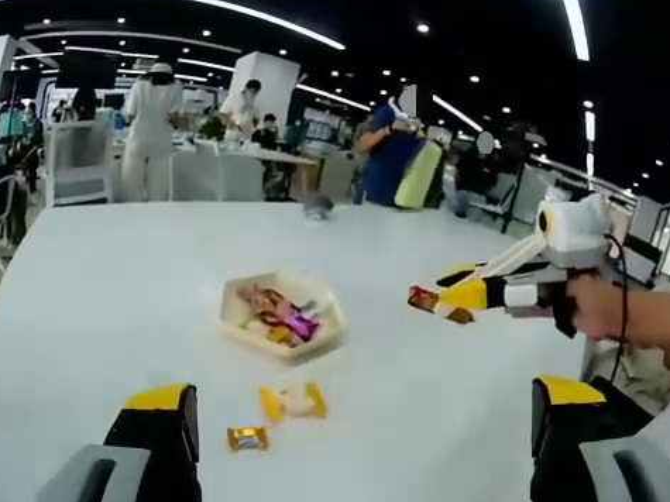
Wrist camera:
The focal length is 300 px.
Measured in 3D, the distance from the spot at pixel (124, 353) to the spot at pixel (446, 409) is 0.447 meters.
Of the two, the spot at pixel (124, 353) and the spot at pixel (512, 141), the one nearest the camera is the spot at pixel (124, 353).
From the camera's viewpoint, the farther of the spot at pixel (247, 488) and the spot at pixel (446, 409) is the spot at pixel (446, 409).
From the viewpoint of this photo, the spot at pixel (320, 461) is 0.257 meters away.
